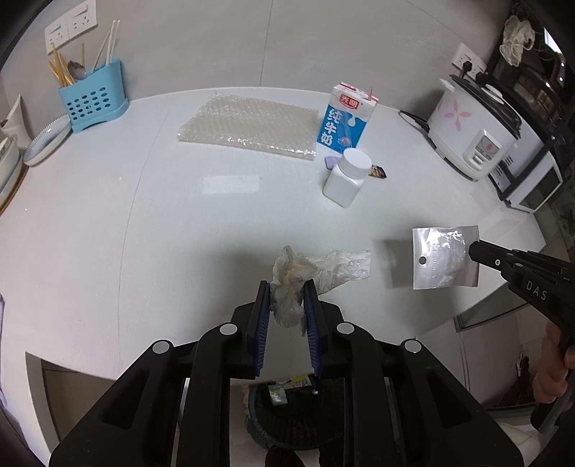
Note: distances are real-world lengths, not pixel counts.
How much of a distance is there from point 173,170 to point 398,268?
0.324m

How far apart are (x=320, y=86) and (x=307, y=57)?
0.285 ft

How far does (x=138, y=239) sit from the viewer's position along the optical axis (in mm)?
213

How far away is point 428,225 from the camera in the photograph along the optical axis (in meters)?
0.296

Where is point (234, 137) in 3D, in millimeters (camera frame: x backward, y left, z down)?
(-313, 79, -153)

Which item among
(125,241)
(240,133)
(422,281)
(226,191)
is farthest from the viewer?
(240,133)

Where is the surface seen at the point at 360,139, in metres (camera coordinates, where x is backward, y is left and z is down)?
(-0.377, -0.145, -0.186)

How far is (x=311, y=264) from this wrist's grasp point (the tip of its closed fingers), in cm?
2.5

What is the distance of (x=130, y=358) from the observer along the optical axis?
15.1cm

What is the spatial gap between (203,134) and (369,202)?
0.909 feet

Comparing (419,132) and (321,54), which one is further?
(419,132)

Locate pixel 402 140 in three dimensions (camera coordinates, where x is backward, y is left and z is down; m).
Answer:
(-0.419, -0.268, -0.219)

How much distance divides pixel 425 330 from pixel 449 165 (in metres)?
0.430

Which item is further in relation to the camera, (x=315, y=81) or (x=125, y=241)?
(x=315, y=81)

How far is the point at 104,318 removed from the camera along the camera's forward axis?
0.162 meters

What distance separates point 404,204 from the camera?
307 millimetres

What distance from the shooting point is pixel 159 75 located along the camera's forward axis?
1.099 ft

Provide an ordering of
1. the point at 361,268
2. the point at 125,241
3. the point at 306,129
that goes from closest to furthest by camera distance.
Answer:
1. the point at 361,268
2. the point at 125,241
3. the point at 306,129

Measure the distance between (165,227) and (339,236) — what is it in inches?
7.98

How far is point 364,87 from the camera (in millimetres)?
453

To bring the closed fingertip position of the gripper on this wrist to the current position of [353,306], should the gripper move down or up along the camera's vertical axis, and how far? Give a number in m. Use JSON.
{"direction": "down", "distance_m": 0.039}

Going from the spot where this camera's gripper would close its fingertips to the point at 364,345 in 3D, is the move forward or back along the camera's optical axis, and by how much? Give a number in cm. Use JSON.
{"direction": "back", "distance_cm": 6.5}

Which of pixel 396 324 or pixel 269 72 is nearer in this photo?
pixel 396 324

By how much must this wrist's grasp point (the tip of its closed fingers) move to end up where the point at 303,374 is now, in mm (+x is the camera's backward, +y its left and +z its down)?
(-46, -17, 93)

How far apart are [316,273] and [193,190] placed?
20.0cm

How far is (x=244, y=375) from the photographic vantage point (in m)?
0.063

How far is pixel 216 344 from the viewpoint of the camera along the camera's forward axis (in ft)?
0.221
